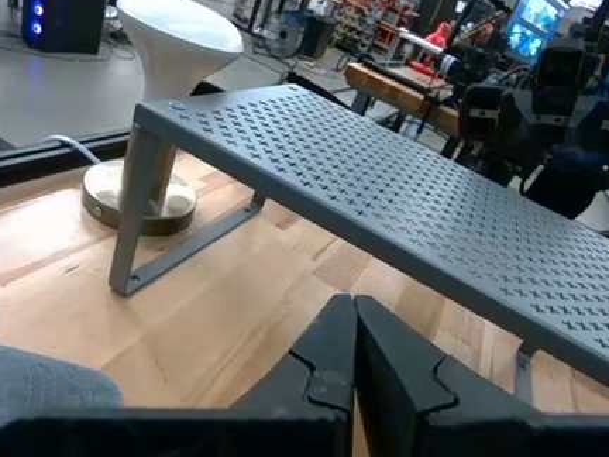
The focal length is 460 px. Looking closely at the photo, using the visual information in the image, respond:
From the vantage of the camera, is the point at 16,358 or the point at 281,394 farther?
the point at 16,358

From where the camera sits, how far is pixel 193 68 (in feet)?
1.120

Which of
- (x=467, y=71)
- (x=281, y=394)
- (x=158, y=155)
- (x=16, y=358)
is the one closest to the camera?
(x=281, y=394)

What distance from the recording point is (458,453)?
4.7 cm

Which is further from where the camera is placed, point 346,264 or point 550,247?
point 346,264

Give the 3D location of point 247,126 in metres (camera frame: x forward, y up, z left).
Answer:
(0.288, 0.064, 0.036)

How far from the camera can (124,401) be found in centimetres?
24.8

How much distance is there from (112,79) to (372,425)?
3479mm

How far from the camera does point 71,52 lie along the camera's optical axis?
10.576ft

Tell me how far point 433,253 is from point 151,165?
0.171 metres

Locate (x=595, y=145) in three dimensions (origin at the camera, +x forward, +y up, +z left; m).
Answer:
(0.509, 0.093, -0.327)

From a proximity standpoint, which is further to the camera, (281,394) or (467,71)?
(467,71)

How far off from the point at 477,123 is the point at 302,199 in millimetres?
395

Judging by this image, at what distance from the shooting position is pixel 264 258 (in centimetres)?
42.9

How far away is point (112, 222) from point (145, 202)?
0.116 metres

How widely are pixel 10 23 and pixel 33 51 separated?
53.7 cm

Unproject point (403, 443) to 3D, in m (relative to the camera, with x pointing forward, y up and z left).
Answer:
(0.065, -0.031, -0.014)

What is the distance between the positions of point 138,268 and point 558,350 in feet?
0.940

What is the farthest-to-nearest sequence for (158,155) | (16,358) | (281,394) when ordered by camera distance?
(158,155), (16,358), (281,394)

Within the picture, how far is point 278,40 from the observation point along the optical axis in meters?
4.656

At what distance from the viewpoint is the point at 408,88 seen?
5.901ft

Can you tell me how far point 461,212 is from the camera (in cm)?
30.2

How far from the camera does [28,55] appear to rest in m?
2.968
